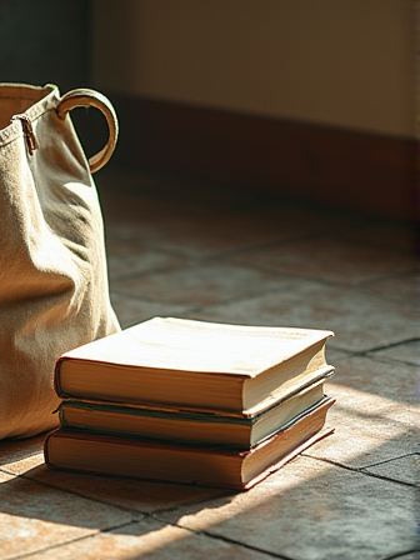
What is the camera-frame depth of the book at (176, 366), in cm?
258.5
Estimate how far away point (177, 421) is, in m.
2.568
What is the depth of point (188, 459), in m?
2.579
